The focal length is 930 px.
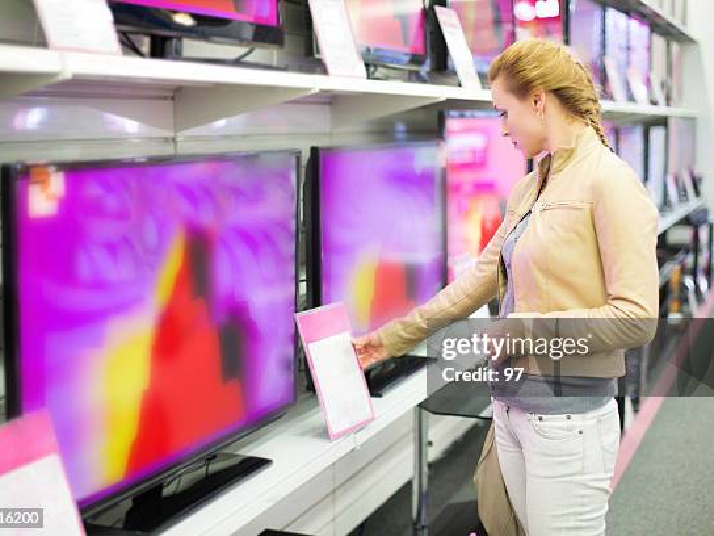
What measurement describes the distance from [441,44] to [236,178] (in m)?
1.51

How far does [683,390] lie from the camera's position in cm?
492

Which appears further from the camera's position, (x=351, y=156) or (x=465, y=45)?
(x=465, y=45)

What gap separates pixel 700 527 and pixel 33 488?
271 cm

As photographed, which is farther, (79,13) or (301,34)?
(301,34)

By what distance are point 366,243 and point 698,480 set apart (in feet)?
6.94

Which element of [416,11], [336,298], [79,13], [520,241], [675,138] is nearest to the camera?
[79,13]

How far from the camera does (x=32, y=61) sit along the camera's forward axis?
3.76 feet

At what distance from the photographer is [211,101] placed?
6.34 feet

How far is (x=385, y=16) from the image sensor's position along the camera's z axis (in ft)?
8.69

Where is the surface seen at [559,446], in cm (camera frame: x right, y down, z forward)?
(39, 35, 180)

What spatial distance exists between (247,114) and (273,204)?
1.69 ft

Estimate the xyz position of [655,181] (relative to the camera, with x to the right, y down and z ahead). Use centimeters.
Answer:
(208, -60, 646)

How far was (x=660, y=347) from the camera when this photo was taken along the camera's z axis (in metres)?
5.72

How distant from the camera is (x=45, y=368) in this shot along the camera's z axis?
52.1 inches

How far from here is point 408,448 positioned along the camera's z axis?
3.42 meters

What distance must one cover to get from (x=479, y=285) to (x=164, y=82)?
828 mm

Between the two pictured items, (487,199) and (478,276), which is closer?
(478,276)

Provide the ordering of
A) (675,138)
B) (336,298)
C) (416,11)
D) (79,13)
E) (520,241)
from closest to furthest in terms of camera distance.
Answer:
1. (79,13)
2. (520,241)
3. (336,298)
4. (416,11)
5. (675,138)

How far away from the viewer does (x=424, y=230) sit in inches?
108

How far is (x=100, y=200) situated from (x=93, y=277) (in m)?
0.12

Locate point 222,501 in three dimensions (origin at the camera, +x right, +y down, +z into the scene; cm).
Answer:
(-24, 42, 167)

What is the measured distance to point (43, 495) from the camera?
124cm
